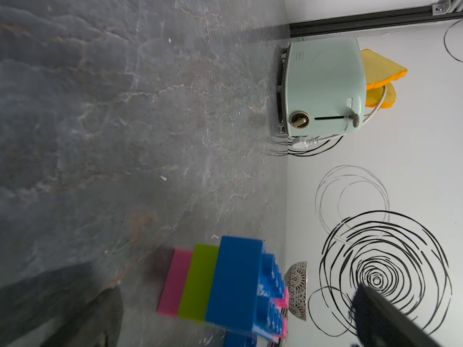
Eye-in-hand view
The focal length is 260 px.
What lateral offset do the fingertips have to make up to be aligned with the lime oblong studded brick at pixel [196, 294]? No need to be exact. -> Left by 2 centimetres.
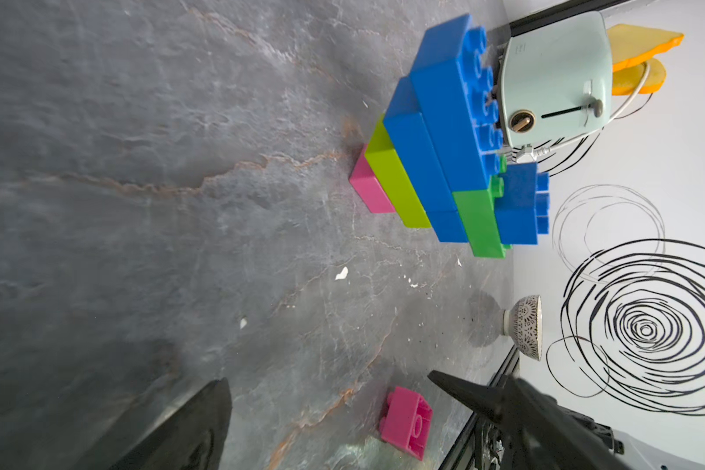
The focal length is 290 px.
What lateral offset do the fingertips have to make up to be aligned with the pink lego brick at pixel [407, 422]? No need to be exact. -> Right by 3 centimetres.
